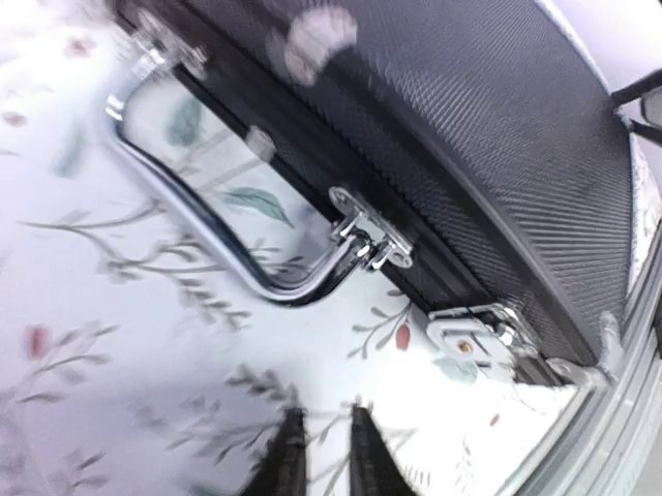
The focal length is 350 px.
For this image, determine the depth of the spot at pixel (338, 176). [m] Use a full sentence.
The photo places the spot at pixel (338, 176) at a depth of 0.110 m.

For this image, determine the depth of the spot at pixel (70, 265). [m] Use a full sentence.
The photo places the spot at pixel (70, 265) at a depth of 0.094 m.

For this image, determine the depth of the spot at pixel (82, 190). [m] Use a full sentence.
The photo places the spot at pixel (82, 190) at a depth of 0.101 m.

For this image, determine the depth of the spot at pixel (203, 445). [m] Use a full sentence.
The photo places the spot at pixel (203, 445) at a depth of 0.095 m.

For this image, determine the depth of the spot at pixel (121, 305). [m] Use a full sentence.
The photo places the spot at pixel (121, 305) at a depth of 0.098 m.

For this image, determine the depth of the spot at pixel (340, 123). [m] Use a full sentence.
The photo places the spot at pixel (340, 123) at a depth of 0.092 m.

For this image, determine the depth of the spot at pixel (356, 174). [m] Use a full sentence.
Along the camera's viewing axis, the spot at pixel (356, 174) is 0.104 m out.

